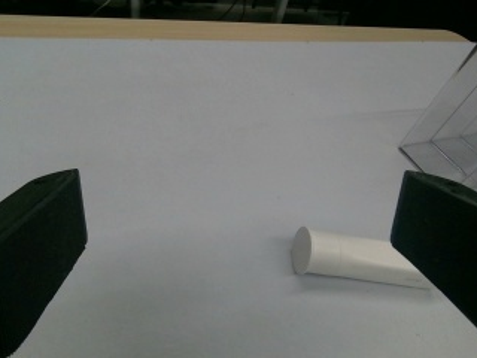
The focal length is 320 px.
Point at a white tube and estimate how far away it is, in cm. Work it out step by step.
Location: (328, 254)
Opposite edges: (359, 279), (364, 239)
Apparent size = sqrt((364 - 359)**2 + (279 - 239)**2) = 40 px
Physical size ~ 2.4 cm
Distance from the camera = focal length * physical size / apparent size = 320 * 2.4 / 40 = 19.2 cm
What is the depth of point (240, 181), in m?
0.238
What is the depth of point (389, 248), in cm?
19.3
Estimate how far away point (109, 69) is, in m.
0.306
